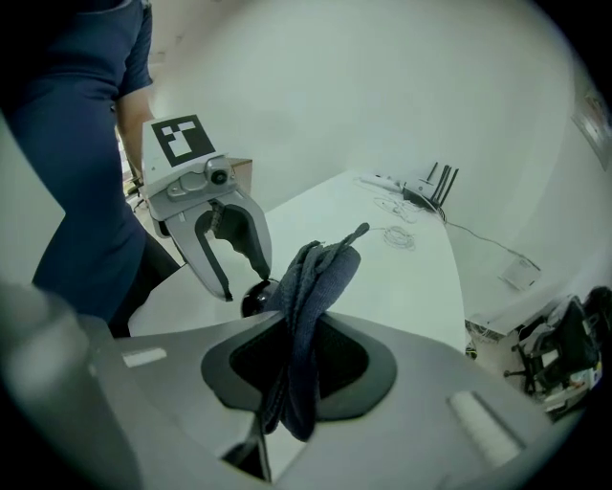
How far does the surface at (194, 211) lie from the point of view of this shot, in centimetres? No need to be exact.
The depth is 13 centimetres.
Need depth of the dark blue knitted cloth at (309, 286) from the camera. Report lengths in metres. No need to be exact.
Roughly 0.10 metres from the viewpoint.
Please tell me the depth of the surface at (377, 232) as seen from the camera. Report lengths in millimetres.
It's 407 millimetres away.
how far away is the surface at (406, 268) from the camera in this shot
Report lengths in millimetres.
Close to 305 millimetres.
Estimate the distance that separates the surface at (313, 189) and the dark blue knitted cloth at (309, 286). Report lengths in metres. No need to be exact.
~0.59 metres
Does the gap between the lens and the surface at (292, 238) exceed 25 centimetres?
yep
